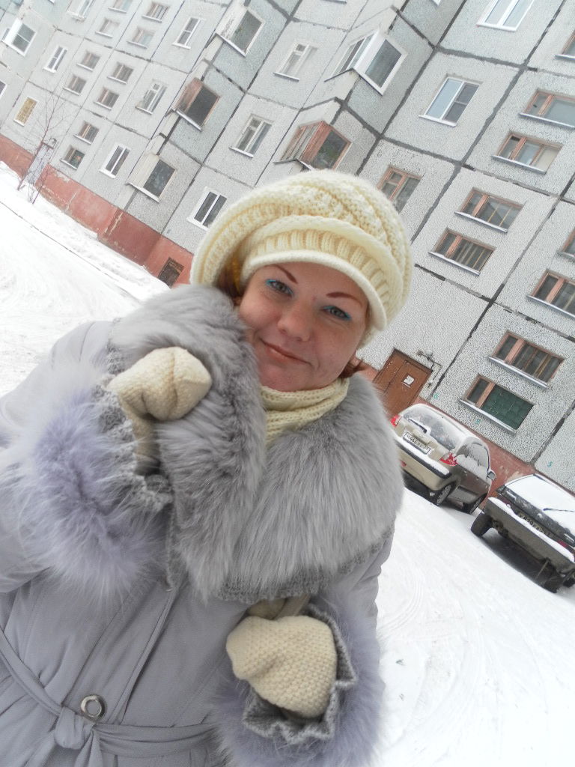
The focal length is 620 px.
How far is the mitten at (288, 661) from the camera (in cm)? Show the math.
Opposite edges: (227, 654), (336, 654)
Physical size ≈ 10.8 cm
Size in the image = 336 - 227 = 109 px
Distance from the camera = focal length · physical size / size in the image = 620 · 10.8 / 109 = 61.4 cm
